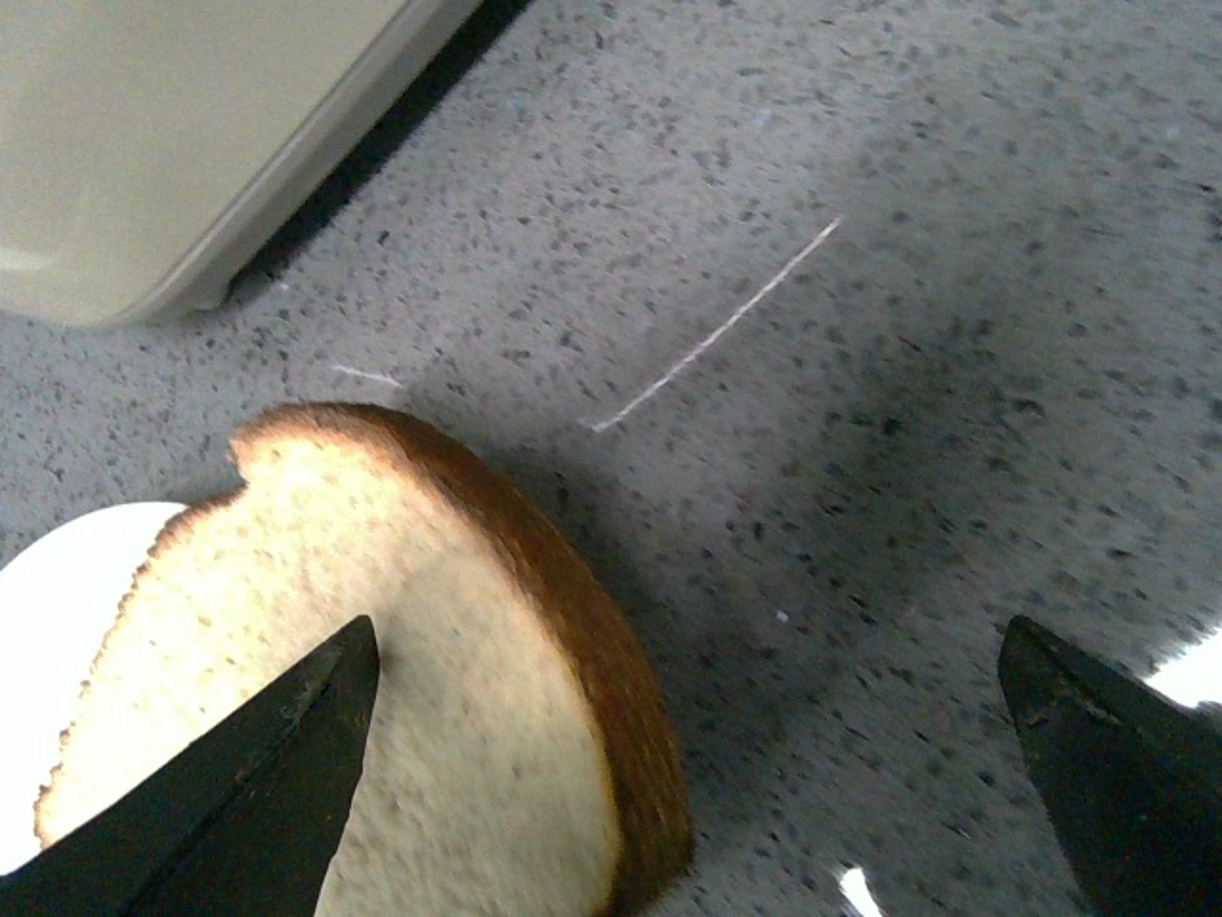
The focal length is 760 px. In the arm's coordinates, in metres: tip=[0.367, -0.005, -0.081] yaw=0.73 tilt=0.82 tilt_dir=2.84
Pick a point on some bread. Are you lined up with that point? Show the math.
Bread: at (520, 791)
Where the gripper would land if lowered straight down: (730, 630)
Gap right in the picture ≈ -0.013 m
Gap up in the picture ≈ -0.018 m
Picture right, in the arm's axes = (cos(yaw), sin(yaw)) = (cos(0.73), sin(0.73)) = (0.745, 0.667)
Picture up, in the arm's axes = (-sin(yaw), cos(yaw)) = (-0.667, 0.745)
Move = gap right * picture right + gap up * picture up = -0.013 * (0.745, 0.667) + (-0.018) * (-0.667, 0.745) = (0.002, -0.022) m
Goal = tip + move = (0.367, -0.005) + (0.002, -0.022) = (0.369, -0.027) m
Distance to move = sqrt(0.002^2 + (-0.022)^2) = 0.022 m
Lined up (within 0.02 m)? 0.022 >= 0.02, so no
